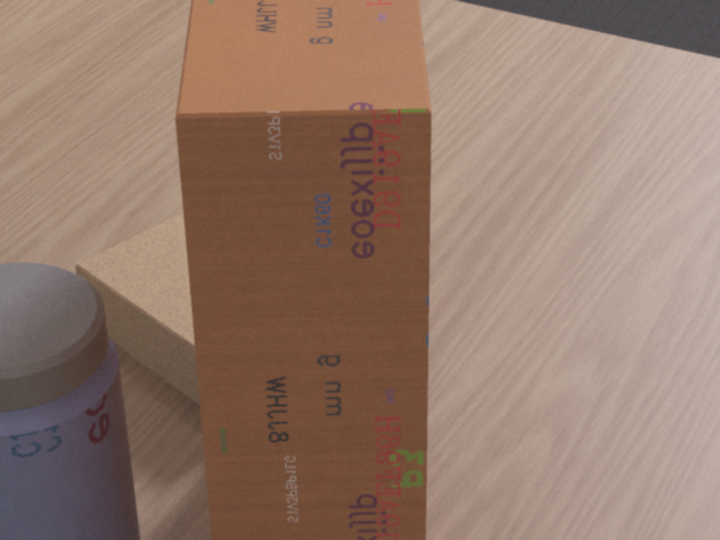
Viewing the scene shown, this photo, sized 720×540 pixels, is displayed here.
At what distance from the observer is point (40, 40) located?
88.8 cm

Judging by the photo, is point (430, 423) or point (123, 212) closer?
point (430, 423)

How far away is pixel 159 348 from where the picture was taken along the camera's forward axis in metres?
0.645

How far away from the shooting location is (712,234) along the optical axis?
73.1cm

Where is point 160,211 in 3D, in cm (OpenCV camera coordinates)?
(-8.8, -2.6, 75.2)

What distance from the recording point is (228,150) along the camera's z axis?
370 millimetres

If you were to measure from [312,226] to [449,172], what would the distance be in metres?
0.398

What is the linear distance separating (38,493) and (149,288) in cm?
18.1

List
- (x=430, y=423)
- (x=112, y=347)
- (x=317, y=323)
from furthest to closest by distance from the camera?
(x=430, y=423) > (x=112, y=347) > (x=317, y=323)

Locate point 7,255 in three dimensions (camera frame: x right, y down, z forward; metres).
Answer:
(-0.151, -0.006, 0.725)

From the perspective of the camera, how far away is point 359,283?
39.1 cm

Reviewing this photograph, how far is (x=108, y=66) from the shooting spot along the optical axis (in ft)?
2.831

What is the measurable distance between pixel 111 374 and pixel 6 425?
0.115ft

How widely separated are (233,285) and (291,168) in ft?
0.113

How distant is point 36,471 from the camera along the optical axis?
1.570 feet

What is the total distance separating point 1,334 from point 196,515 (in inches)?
5.59

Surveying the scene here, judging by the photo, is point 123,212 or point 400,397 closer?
point 400,397

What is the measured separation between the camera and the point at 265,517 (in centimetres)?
43.2

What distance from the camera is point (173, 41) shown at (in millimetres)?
884

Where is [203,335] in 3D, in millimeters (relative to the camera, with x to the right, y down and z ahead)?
(-37, 15, 399)

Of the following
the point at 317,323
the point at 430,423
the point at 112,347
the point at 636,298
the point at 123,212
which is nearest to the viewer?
the point at 317,323

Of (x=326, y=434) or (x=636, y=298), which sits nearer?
(x=326, y=434)

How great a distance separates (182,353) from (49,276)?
141 mm
